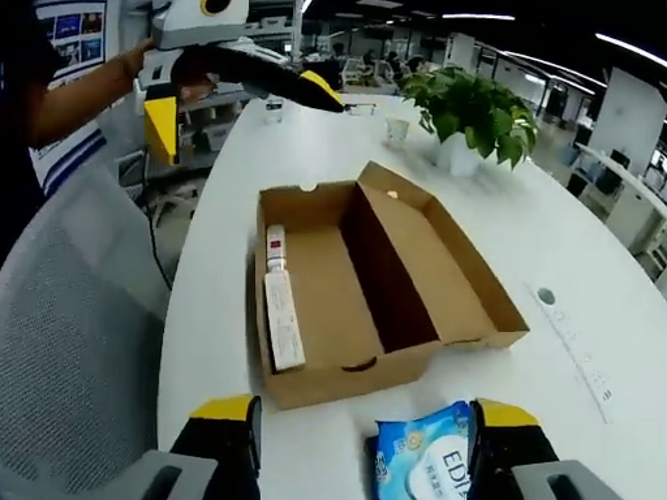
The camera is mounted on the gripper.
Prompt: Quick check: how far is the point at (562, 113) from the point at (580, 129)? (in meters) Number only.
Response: 0.836

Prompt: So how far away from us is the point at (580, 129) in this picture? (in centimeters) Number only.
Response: 306.3

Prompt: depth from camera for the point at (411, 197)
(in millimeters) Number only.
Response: 469

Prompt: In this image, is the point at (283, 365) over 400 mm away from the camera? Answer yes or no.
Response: No.

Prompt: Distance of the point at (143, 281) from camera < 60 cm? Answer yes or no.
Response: Yes.

